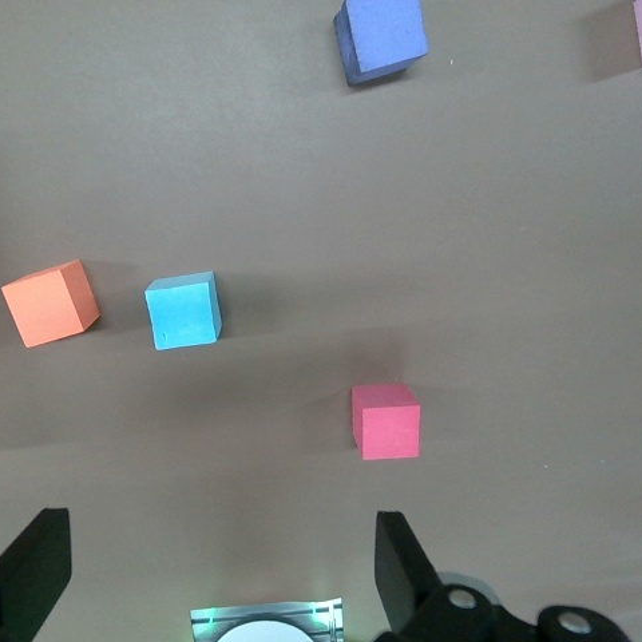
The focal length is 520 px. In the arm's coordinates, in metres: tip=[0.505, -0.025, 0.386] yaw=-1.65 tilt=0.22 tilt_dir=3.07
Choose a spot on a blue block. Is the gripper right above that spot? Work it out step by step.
Blue block: at (181, 301)
Going straight down, the gripper lands at: (246, 272)
Gap right in the picture ~ -0.060 m
Gap up in the picture ~ -0.013 m
Picture right, in the arm's axes = (cos(yaw), sin(yaw)) = (cos(-1.65), sin(-1.65)) = (-0.079, -0.997)
Picture up, in the arm's axes = (-sin(yaw), cos(yaw)) = (0.997, -0.079)
Move = gap right * picture right + gap up * picture up = -0.060 * (-0.079, -0.997) + (-0.013) * (0.997, -0.079) = (-0.008, 0.061) m
Goal = tip + move = (0.505, -0.025) + (-0.008, 0.061) = (0.497, 0.036) m
Length of the move = sqrt((-0.008)**2 + 0.061**2) = 0.062 m
Lined up (within 0.02 m)? 0.062 >= 0.02, so no
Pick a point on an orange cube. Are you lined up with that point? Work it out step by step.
Orange cube: at (50, 301)
Going straight down, the gripper lands at: (246, 272)
Gap right in the picture ~ -0.182 m
Gap up in the picture ~ -0.009 m
Picture right, in the arm's axes = (cos(yaw), sin(yaw)) = (cos(-1.65), sin(-1.65)) = (-0.079, -0.997)
Picture up, in the arm's axes = (-sin(yaw), cos(yaw)) = (0.997, -0.079)
Move = gap right * picture right + gap up * picture up = -0.182 * (-0.079, -0.997) + (-0.009) * (0.997, -0.079) = (0.005, 0.182) m
Goal = tip + move = (0.505, -0.025) + (0.005, 0.182) = (0.510, 0.157) m
Length of the move = sqrt(0.005**2 + 0.182**2) = 0.182 m
Lined up (within 0.02 m)? 0.182 >= 0.02, so no
